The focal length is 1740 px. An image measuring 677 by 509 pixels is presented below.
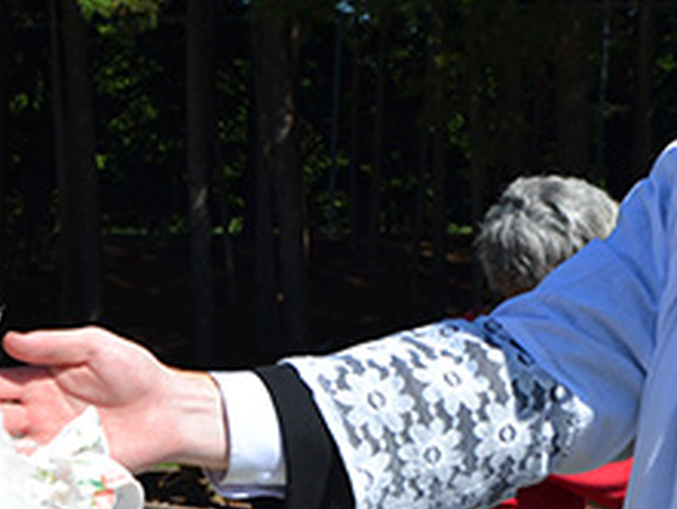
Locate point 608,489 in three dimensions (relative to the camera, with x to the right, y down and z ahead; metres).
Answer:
(0.62, 0.54, 4.04)

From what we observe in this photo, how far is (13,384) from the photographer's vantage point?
2.06m

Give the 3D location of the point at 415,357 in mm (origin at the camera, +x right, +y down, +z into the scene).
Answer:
(100, 134, 2279)

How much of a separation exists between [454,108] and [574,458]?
15.3 metres

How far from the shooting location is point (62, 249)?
2090 cm

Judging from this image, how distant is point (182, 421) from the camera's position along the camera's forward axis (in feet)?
6.94

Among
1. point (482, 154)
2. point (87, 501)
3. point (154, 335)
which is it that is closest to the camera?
point (87, 501)

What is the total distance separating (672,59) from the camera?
19.9 metres

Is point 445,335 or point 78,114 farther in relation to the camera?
point 78,114

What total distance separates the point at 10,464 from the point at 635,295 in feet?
3.05

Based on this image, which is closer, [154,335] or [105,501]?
[105,501]

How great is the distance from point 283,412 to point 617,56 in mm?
18686

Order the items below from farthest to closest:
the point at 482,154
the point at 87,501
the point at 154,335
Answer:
the point at 154,335 → the point at 482,154 → the point at 87,501

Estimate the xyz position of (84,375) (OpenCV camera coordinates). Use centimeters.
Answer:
(-31, 15, 210)

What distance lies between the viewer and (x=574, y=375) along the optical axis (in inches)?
90.8

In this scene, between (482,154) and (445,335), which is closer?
(445,335)

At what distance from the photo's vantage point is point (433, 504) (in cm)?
225

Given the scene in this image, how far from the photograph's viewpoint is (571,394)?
2294 millimetres

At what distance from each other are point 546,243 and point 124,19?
11.6 meters

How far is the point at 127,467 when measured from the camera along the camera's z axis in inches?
83.1

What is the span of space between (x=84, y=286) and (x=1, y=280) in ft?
17.3

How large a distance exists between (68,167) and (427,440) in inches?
712

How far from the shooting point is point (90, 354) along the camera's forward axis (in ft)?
6.85
